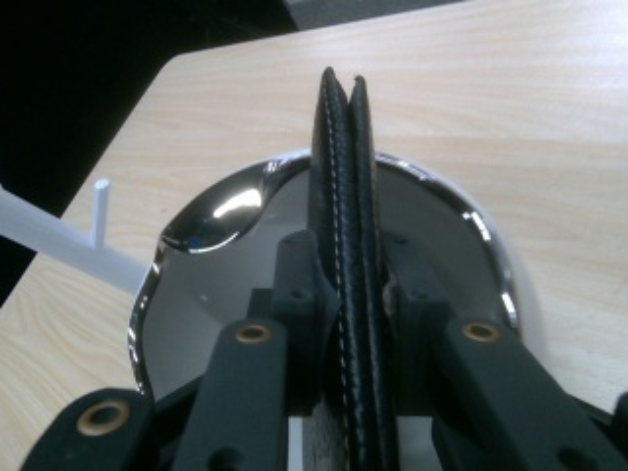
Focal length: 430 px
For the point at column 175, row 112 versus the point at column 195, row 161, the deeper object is the point at column 175, row 112.
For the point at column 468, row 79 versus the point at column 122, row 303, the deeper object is the point at column 122, row 303.
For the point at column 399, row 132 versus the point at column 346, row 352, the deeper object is the point at column 399, row 132.
